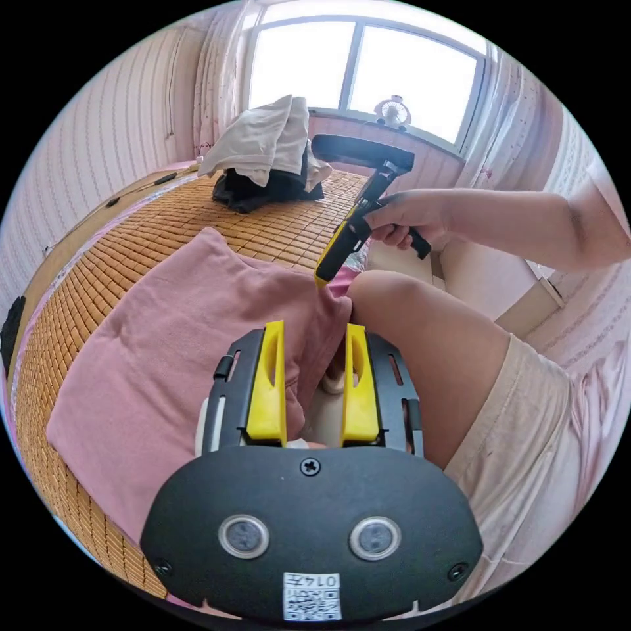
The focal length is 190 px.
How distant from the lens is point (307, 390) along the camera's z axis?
0.238 meters

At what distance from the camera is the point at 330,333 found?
280mm

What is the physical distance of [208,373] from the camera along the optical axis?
0.640 ft

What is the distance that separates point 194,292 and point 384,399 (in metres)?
0.284

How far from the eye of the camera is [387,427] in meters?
0.062

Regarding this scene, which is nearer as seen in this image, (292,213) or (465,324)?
(465,324)

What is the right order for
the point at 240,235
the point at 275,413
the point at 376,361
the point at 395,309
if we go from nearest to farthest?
1. the point at 275,413
2. the point at 376,361
3. the point at 395,309
4. the point at 240,235

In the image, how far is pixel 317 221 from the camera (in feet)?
1.528

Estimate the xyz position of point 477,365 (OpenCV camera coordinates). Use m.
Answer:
(0.176, 0.047, 0.157)

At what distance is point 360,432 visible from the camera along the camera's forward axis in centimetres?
6.1

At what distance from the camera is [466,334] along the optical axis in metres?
0.179

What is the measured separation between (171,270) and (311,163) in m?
0.527

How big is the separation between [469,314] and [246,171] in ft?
1.962

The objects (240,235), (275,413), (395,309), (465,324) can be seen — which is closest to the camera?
(275,413)

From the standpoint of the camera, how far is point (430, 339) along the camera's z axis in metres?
0.201

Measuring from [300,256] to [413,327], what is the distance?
0.258 metres

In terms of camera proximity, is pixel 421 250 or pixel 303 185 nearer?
pixel 421 250

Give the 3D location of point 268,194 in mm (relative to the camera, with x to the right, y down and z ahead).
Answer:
(-149, -387, 470)

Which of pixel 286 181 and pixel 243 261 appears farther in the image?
pixel 286 181

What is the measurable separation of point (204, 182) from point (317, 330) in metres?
0.963

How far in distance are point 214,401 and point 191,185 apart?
3.541 ft

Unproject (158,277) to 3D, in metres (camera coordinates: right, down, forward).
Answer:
(-0.260, -0.075, 0.232)

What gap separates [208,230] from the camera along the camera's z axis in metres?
0.299
